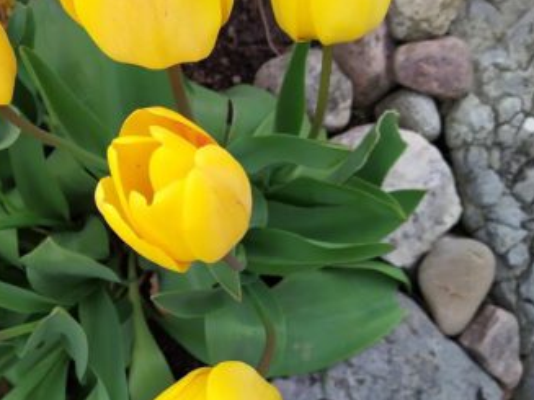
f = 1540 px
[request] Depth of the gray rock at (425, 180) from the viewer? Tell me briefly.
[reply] That's 4.0 ft.
